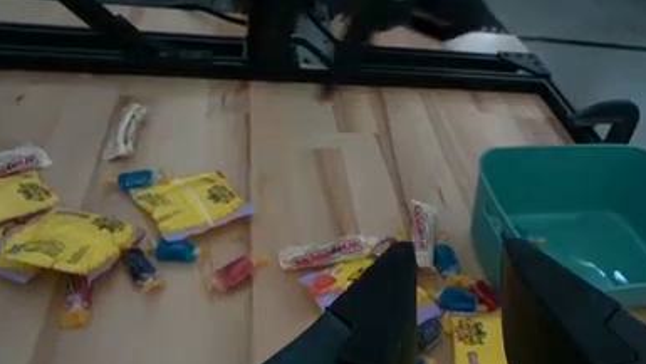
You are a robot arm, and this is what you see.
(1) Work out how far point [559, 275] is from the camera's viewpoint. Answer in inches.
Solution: About 3.3 inches from the camera.
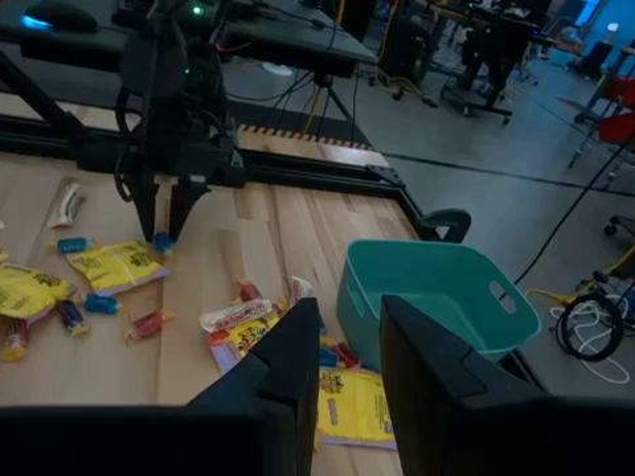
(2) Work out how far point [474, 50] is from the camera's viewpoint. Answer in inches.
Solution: About 182.9 inches from the camera.
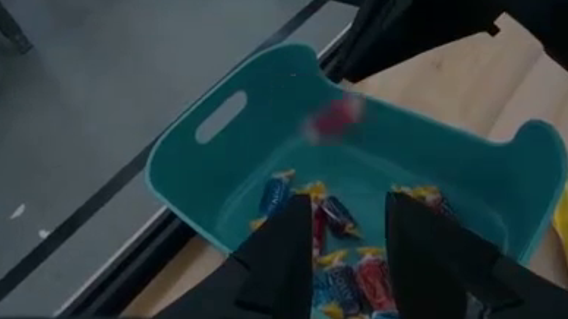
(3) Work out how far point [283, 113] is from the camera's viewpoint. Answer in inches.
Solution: About 13.5 inches from the camera.
